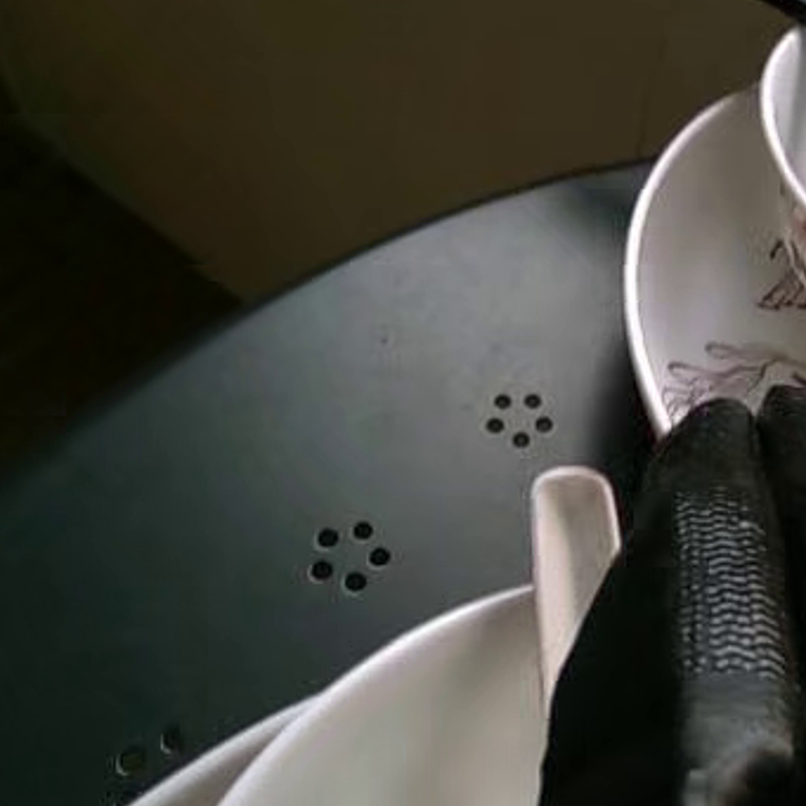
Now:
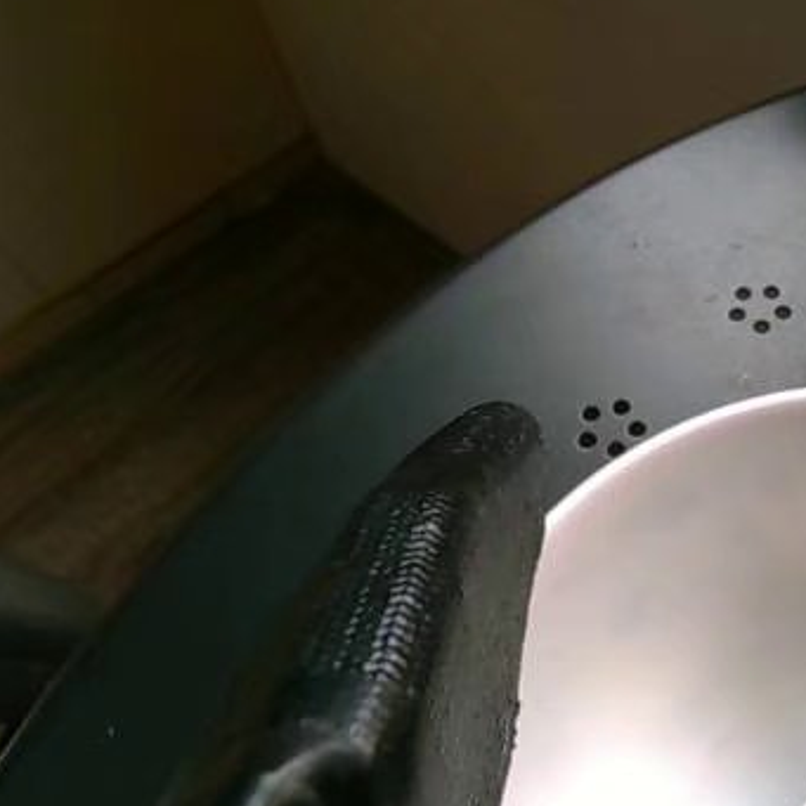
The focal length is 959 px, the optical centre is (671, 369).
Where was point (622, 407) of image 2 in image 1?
[364, 531]
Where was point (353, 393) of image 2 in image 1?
[32, 510]
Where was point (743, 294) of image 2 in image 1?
[502, 402]
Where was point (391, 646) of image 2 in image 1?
on the gripper
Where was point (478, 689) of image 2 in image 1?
on the gripper
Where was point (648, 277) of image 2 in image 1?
[400, 378]
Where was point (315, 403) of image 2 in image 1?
out of view
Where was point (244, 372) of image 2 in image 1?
out of view
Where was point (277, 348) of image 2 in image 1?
out of view
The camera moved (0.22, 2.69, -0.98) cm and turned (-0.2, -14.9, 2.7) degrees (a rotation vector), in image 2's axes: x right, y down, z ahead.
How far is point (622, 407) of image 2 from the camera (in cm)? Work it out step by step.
Same point in image 1: (364, 531)
Lens distortion: small
Corrected for the turn = (364, 531) rotated by (0.2, 14.9, -2.7) degrees = (631, 528)
Shift in y = 528 − 407 = 121 px
Pixels from centre = 528 − 369 = 159 px
Depth = (focal length × move down − pixels from centre × move ahead) ÷ shift = (959 × 2.69 − 159 × (-0.98)) ÷ 121 = (2579.71 − (-155.82)) ÷ 121 = 2735.53 ÷ 121 = 22.6 cm
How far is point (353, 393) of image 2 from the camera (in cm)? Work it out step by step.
Same point in image 1: (32, 510)
Lens distortion: small
Corrected for the turn = (32, 510) rotated by (0.2, 14.9, -2.7) degrees = (351, 511)
Shift in y = 511 − 393 = 118 px
Pixels from centre = 511 − 369 = 142 px
Depth = (focal length × move down − pixels from centre × move ahead) ÷ shift = (959 × 2.69 − 142 × (-0.98)) ÷ 118 = (2579.71 − (-139.16)) ÷ 118 = 2718.87 ÷ 118 = 23.0 cm
